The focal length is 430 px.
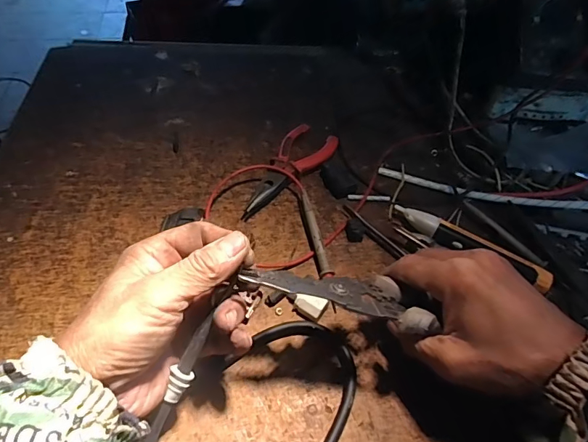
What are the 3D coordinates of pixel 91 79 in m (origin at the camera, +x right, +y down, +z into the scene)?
(-0.244, -0.170, 0.516)

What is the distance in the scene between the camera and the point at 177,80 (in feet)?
1.763

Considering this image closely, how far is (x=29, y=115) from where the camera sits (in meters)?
0.472

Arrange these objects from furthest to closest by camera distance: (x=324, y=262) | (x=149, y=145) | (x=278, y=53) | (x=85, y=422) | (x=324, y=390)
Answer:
(x=278, y=53), (x=149, y=145), (x=324, y=262), (x=324, y=390), (x=85, y=422)

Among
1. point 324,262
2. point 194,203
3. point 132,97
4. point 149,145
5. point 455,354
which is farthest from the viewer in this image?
point 132,97

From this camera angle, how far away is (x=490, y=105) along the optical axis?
54.1 cm

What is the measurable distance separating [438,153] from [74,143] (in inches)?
15.71

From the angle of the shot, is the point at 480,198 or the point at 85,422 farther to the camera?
the point at 480,198

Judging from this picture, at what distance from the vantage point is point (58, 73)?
1.706ft

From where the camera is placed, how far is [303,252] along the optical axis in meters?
0.390

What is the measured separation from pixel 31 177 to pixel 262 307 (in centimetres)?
26.1

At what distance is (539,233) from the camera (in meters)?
0.417

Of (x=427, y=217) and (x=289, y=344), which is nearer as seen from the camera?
(x=289, y=344)

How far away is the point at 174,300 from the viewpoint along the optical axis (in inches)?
9.13

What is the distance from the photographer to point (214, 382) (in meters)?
0.308

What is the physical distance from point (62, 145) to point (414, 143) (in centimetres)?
38.4

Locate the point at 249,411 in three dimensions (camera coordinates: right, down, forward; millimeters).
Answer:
(-31, 132, 299)

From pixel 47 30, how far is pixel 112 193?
7.615ft

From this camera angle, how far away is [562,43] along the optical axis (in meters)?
0.491

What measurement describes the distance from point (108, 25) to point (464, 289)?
2.501 meters

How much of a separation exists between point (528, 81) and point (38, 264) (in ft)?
1.765

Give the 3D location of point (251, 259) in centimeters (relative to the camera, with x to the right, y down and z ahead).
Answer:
(-2.7, 2.4, 26.8)

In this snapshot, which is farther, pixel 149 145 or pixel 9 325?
pixel 149 145
